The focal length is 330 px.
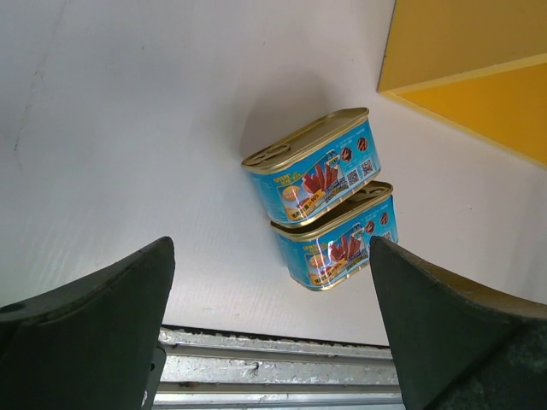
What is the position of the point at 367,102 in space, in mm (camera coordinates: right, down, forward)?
(84, -96, 306)

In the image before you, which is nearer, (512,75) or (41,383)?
(41,383)

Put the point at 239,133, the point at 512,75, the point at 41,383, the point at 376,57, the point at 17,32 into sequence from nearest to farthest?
the point at 41,383 → the point at 17,32 → the point at 239,133 → the point at 376,57 → the point at 512,75

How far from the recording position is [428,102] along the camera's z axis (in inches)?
12.97

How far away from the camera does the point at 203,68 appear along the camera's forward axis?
0.236 metres

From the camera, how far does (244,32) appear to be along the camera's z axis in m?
0.246

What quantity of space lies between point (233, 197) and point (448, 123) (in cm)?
25.3

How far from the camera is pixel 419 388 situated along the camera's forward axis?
0.100m

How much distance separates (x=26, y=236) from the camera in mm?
200

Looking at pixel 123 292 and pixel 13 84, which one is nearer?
pixel 123 292

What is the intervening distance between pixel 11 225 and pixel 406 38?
32.8 centimetres

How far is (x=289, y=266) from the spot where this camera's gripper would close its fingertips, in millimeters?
123

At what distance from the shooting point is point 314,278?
246mm

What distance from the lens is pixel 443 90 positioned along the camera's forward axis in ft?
1.109

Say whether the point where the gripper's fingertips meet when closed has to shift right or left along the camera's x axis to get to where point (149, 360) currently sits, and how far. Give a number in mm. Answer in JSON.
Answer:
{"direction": "left", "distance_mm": 44}

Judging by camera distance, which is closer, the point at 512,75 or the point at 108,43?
the point at 108,43

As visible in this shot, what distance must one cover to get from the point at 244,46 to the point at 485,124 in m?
0.295

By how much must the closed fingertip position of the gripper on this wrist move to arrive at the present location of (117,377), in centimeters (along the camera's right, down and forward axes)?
(-4.4, 3.1, -5.4)

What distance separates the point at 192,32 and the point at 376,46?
169 mm

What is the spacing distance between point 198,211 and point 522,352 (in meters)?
0.215

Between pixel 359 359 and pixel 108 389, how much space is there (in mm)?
305

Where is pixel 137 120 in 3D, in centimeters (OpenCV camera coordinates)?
(-9.2, -5.6, 22.0)

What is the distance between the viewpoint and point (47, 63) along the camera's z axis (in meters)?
0.195

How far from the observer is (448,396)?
8.5cm

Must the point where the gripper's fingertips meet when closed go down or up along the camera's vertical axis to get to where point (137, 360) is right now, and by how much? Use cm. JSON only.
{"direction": "down", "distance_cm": 3.3}

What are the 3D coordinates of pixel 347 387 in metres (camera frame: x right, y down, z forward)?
(0.073, 0.187, 0.339)

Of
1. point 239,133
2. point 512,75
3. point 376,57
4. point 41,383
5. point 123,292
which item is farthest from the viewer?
point 512,75
